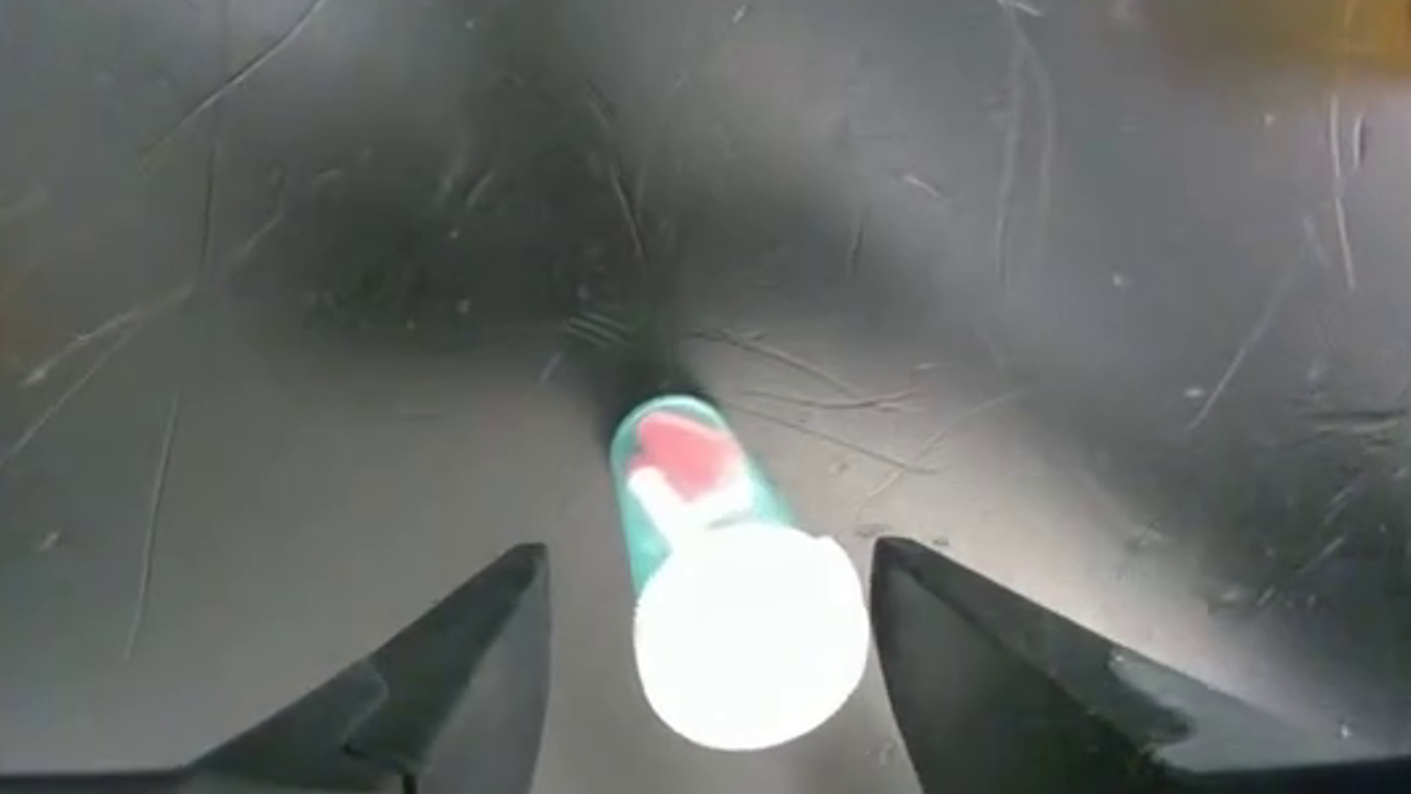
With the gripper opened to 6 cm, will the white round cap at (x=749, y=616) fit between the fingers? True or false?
True.

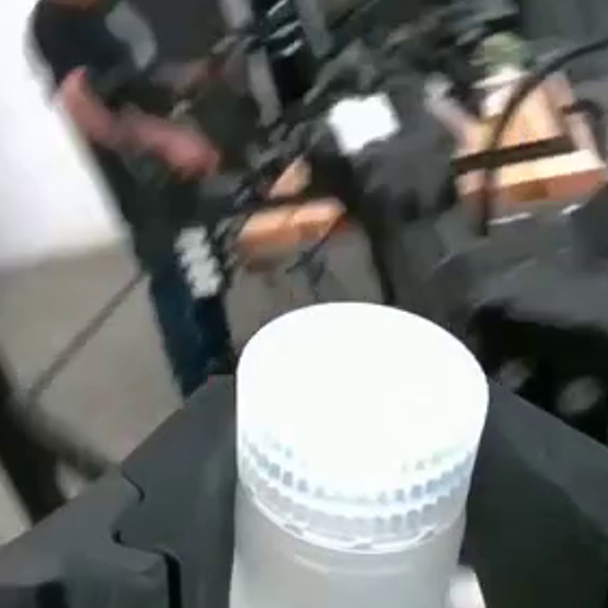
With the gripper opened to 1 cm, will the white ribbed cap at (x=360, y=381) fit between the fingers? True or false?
False.

